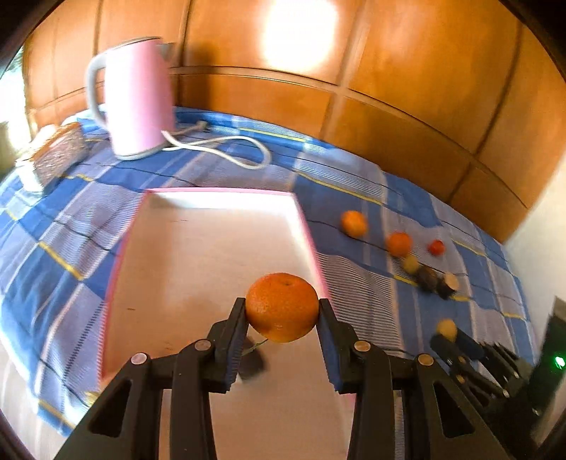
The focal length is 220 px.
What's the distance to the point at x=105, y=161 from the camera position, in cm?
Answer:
Roughly 31.1cm.
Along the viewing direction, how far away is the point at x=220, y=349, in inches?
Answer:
Roughly 2.9in.
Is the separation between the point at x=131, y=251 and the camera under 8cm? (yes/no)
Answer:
No.
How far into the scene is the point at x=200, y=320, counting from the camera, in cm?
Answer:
Roughly 17.2cm.
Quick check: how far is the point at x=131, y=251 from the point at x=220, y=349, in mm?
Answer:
Roughly 170mm.
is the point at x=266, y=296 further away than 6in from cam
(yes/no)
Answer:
No.
